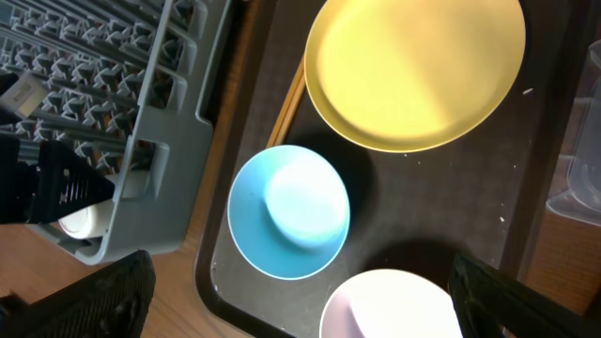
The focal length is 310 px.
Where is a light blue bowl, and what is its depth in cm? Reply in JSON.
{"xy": [288, 207], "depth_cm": 31.8}
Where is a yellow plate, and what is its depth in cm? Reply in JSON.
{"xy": [414, 60], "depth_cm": 28.1}
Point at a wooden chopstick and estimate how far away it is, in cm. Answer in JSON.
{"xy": [297, 85], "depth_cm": 32.3}
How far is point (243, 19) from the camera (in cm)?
35.9
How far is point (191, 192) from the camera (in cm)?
36.2
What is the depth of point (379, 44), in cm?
29.4
